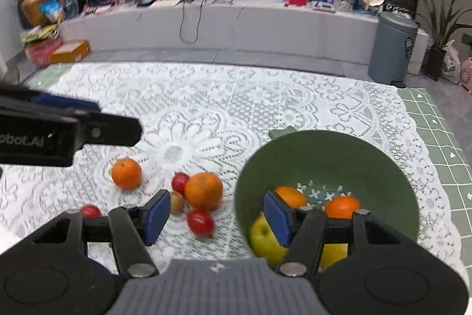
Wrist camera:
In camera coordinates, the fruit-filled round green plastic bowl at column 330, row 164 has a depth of 31.0 centimetres.
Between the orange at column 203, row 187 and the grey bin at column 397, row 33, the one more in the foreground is the orange.
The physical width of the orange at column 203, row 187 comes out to 4.4 centimetres.
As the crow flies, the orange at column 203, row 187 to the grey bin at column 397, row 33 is 137.6 centimetres.
